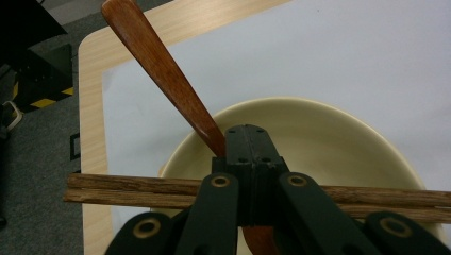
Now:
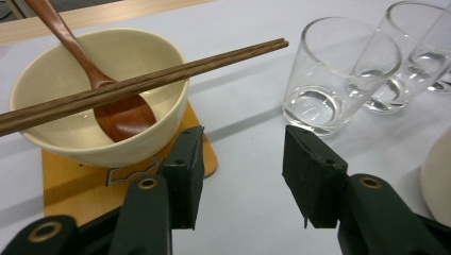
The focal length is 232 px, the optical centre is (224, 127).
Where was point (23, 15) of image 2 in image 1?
out of view
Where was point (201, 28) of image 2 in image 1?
[351, 29]
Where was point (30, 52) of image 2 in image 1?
[132, 81]
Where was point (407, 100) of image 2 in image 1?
out of view
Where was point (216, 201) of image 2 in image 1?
out of view
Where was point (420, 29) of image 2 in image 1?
out of view
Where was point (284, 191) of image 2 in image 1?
out of view
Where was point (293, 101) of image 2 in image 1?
out of view
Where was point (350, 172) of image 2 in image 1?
out of view
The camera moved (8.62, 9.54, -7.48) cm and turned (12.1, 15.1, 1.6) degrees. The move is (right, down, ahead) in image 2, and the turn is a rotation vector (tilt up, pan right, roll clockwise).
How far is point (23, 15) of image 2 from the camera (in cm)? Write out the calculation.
Match in image 1: out of view, so can't triangulate
Depth by eye ≈ 128.9 cm
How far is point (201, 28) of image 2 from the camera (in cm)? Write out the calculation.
Match in image 1: (351, 29)
Lens distortion: small
Without the rotation = (351, 29) rotated by (-12.1, -15.1, -1.6) degrees = (273, 87)
Disparity in x = 273 - 201 = 72 px
Pixels from centre = 273 - 224 = 49 px
Depth = (focal length * move right - pixels from centre * move ahead) / disparity = (232 * 8.62 - 49 * (-7.48)) / 72 = (1999.84 - (-366.52)) / 72 = 2366.36 / 72 = 32.9 cm
